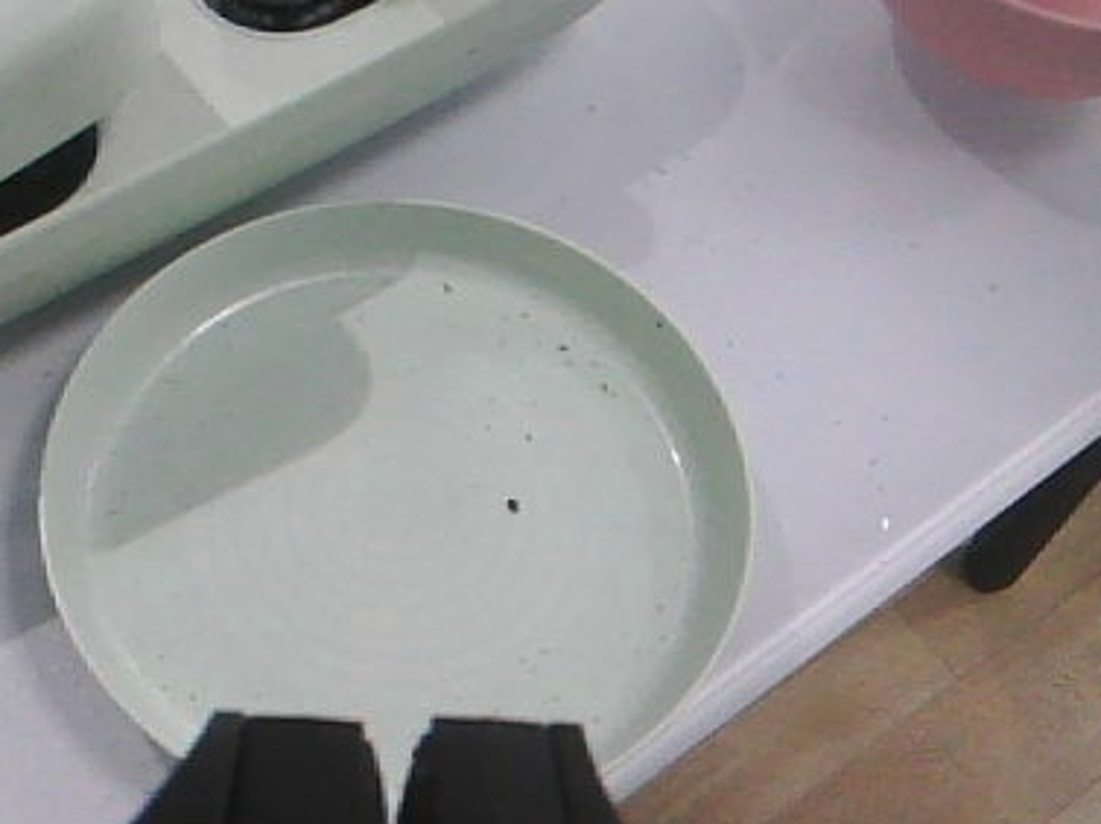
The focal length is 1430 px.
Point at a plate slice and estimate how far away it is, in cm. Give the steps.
Location: (386, 471)
Edge pixels: (53, 427), (746, 566)
Size in the image = sqrt((746 - 53)^2 + (566 - 427)^2) = 707 px
Actual size ≈ 18.4 cm
Depth = focal length * actual size / size in the image = 1430 * 18.4 / 707 = 37.2 cm
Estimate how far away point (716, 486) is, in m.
0.386
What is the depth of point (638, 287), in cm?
40.4
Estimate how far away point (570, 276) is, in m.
0.412
